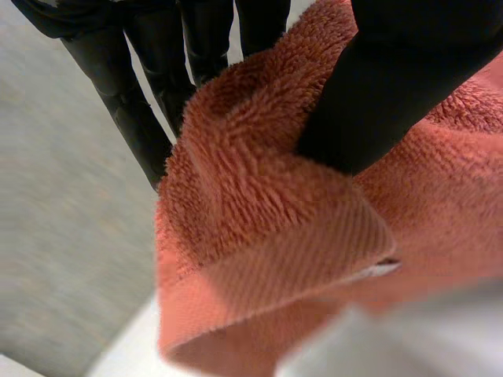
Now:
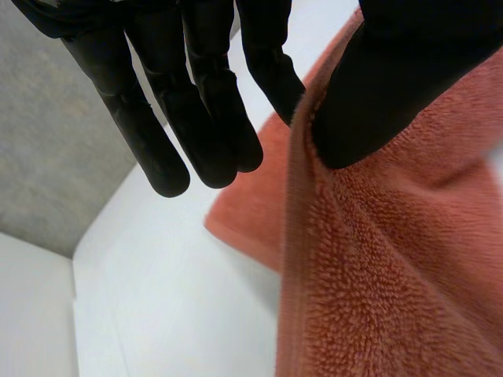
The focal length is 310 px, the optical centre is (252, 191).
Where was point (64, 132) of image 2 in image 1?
[97, 250]
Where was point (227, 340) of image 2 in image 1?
out of view
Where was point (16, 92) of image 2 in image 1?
[61, 211]
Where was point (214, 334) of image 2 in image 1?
out of view
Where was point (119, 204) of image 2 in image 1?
[138, 334]
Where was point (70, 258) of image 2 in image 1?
out of view
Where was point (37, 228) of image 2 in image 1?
[49, 353]
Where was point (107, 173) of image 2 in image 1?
[133, 294]
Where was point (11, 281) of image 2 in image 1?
out of view
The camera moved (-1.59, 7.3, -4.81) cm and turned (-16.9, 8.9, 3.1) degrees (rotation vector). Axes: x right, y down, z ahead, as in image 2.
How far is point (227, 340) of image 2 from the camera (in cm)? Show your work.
Match in image 1: out of view, so can't triangulate
Depth ~ 24.5 cm
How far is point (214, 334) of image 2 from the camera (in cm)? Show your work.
Match in image 1: out of view, so can't triangulate
Depth ~ 25.7 cm
